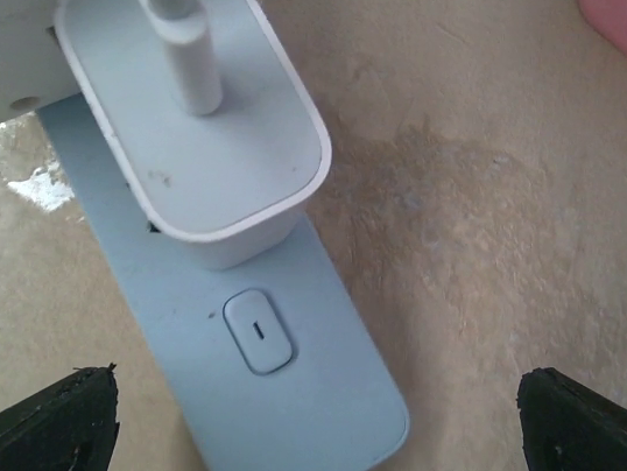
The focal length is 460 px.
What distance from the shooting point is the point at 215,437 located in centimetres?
9.4

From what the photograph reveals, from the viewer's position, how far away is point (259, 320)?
0.319 ft

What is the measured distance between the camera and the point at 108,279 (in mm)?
123

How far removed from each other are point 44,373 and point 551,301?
0.145m

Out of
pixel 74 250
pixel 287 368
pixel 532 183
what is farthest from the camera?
pixel 532 183

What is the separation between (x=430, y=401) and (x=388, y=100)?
0.091 metres

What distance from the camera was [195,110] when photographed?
0.196 ft

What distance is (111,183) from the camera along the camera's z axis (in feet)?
0.325

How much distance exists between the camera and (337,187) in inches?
5.34

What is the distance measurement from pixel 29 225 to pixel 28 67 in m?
0.059

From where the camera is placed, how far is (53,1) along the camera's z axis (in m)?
0.063

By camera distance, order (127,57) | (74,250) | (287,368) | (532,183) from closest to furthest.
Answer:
(127,57) → (287,368) → (74,250) → (532,183)

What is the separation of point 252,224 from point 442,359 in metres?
0.092

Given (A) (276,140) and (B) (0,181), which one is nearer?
(A) (276,140)

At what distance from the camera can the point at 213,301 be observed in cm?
9.8

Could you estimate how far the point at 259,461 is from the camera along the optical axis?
9.5 centimetres

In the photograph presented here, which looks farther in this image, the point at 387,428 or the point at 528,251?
the point at 528,251

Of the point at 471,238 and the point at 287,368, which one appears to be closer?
the point at 287,368

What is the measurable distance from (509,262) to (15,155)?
146 millimetres

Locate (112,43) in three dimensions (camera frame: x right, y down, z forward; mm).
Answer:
(-27, -26, 61)

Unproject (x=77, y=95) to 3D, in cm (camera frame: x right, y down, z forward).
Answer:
(-5.2, -3.1, 10.0)

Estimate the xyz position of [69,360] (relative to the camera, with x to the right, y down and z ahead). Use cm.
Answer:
(-6.4, 3.3, 11.8)

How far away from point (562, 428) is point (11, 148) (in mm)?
145
